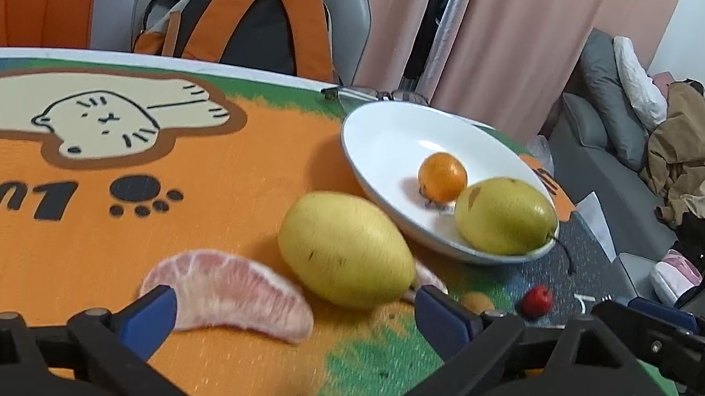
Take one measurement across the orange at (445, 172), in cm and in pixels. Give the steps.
Real size ≈ 4.3 cm
Opposite edges: (425, 200), (456, 158)
Size in the image = √((456 − 425)² + (200 − 158)²) = 52 px
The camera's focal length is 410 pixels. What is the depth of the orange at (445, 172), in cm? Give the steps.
Distance = focal length × real size ÷ size in the image = 410 × 4.3 ÷ 52 = 33.9 cm
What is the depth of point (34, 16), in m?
0.76
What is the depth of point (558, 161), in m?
1.70
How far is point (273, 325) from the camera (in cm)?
20.8
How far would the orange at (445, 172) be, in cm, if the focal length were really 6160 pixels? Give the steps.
Distance = focal length × real size ÷ size in the image = 6160 × 4.3 ÷ 52 = 509.4 cm
